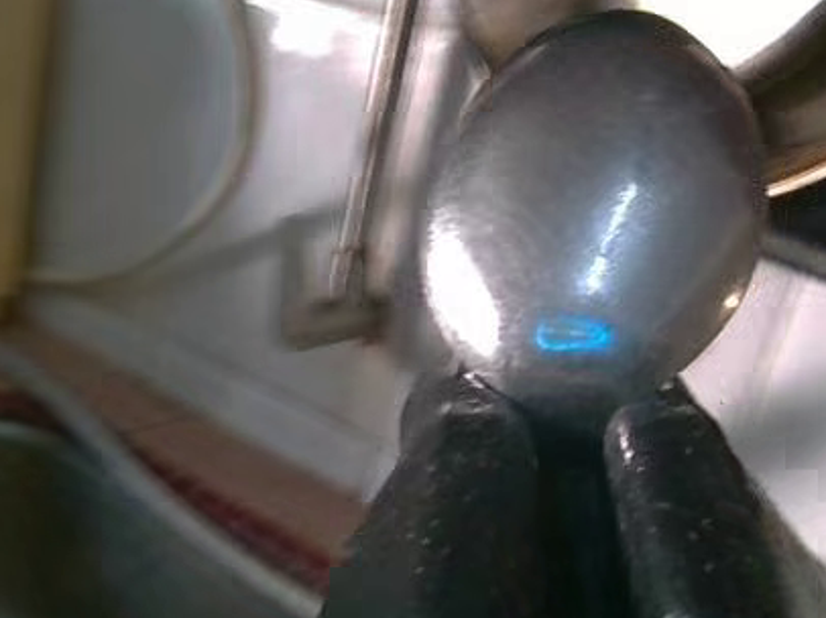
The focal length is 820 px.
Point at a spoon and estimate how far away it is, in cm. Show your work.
Location: (591, 236)
Endpoints: (448, 153), (748, 275)
Apparent size = √((748 − 448)² + (275 − 153)²) = 324 px
Real size ≈ 3.6 cm
Distance from the camera = focal length × real size ÷ apparent size = 820 × 3.6 ÷ 324 = 9.1 cm
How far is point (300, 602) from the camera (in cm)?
39.1
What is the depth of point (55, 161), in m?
0.572
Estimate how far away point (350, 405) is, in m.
0.482
